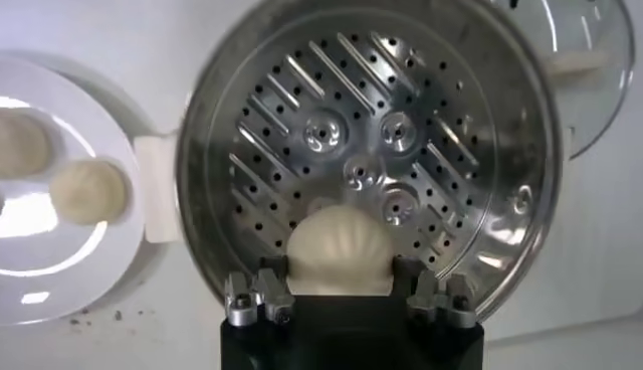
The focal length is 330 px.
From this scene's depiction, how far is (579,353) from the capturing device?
0.52m

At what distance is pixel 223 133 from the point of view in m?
0.27

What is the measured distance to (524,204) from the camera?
0.29 meters

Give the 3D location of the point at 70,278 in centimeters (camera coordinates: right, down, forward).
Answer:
(-32.7, 11.7, 41.9)

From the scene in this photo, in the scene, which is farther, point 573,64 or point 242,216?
point 573,64

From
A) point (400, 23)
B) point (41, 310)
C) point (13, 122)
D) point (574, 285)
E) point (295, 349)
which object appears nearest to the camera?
point (295, 349)

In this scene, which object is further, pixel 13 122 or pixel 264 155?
pixel 13 122

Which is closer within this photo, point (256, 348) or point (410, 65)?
point (256, 348)

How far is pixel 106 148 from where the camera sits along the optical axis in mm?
390

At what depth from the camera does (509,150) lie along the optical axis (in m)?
0.30

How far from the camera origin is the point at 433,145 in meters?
0.32

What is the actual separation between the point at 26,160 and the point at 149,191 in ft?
0.88

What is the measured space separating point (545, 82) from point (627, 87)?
1.297 feet

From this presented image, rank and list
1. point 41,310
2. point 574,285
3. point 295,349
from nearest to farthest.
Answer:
point 295,349 < point 41,310 < point 574,285

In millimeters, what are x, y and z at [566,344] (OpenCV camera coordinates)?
(396, 259, 536)

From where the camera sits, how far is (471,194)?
327 millimetres

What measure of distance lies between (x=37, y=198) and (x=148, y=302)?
7.33 inches

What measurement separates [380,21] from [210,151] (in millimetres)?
183

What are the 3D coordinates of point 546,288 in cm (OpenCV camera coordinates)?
(37.1, 17.0, 54.8)

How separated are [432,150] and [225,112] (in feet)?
0.63

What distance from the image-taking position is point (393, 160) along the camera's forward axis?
31.3 cm

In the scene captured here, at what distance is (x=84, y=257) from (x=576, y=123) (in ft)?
2.36

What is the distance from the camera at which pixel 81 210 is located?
0.40 meters
